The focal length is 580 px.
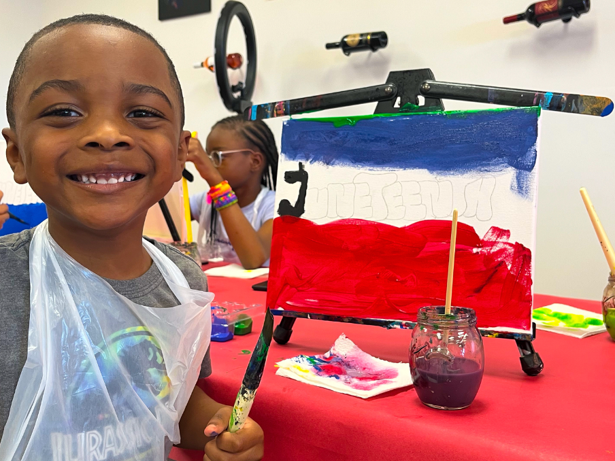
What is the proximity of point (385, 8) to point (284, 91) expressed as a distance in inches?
25.0

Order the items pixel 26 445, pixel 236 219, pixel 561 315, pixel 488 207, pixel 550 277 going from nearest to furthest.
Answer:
pixel 26 445 → pixel 488 207 → pixel 561 315 → pixel 236 219 → pixel 550 277

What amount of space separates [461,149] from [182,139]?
43cm

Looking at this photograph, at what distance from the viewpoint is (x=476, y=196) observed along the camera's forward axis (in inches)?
34.8

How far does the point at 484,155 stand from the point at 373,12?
178cm

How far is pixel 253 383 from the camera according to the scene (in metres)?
0.68

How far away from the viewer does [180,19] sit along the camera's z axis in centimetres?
314

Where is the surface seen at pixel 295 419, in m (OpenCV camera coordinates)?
(-0.02, 0.24, 0.75)

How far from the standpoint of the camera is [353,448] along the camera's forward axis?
0.70m

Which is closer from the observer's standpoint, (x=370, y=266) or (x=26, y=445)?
(x=26, y=445)

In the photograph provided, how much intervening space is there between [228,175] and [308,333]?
124 centimetres

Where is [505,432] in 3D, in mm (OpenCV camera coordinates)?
(220, 224, 649)

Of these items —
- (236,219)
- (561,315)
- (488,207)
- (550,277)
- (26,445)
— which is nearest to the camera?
(26,445)

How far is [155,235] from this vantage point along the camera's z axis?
1950 mm

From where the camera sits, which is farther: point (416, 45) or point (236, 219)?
point (416, 45)

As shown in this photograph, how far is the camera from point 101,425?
0.67 m

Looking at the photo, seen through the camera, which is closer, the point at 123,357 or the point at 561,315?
the point at 123,357

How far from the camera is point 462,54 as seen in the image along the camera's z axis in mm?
2251

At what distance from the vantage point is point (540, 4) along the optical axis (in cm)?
197

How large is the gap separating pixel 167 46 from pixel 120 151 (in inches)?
108

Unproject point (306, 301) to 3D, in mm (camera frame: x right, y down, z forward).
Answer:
(-2, 114, 940)

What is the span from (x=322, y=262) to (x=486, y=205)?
0.27m

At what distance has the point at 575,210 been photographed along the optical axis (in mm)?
2107
